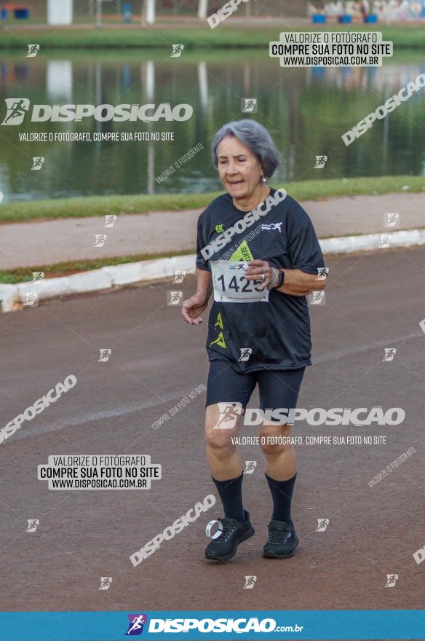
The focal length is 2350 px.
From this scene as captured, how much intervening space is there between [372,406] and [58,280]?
6936 mm

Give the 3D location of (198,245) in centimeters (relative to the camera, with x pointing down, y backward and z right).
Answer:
(-33, -1050, -6)

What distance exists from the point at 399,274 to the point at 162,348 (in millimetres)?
6190

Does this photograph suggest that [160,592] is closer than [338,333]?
Yes

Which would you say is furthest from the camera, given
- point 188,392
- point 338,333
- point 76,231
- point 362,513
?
point 76,231

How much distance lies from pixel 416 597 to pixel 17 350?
886 cm

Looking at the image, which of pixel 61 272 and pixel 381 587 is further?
pixel 61 272

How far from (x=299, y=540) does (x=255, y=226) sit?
1.80m

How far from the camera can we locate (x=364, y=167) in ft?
153

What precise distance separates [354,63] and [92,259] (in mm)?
5786

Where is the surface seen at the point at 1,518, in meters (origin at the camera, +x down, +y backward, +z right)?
(0.98, -11.59, -1.04)

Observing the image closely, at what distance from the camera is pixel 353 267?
24969 mm

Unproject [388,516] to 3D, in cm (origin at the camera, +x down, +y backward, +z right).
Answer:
(97, -1166, 87)

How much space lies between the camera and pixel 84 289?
2223cm

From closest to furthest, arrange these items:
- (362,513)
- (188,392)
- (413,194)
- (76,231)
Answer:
(362,513), (188,392), (76,231), (413,194)

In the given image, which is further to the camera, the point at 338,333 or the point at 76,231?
the point at 76,231

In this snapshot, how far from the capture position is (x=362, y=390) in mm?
16281

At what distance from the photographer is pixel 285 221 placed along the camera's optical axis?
33.0 feet

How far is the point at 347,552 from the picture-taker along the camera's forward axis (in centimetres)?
1077

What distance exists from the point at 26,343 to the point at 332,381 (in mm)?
3120

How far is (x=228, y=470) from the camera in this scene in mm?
10508

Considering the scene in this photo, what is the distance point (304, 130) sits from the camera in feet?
193

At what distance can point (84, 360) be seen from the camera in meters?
17.8
